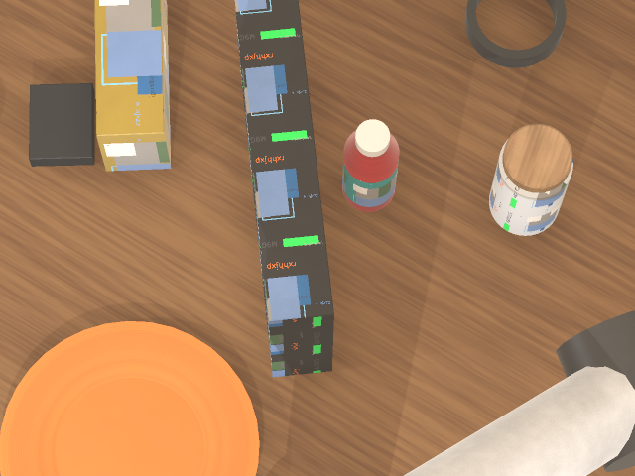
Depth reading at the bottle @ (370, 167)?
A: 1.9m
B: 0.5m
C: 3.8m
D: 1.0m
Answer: A: 1.9m
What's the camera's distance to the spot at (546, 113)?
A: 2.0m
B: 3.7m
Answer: A: 2.0m
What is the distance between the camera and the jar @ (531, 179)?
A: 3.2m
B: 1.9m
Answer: B: 1.9m
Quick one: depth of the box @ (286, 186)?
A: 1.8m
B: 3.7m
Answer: A: 1.8m
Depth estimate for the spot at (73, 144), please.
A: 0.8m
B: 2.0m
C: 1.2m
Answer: B: 2.0m
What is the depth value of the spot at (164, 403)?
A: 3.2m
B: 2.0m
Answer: B: 2.0m
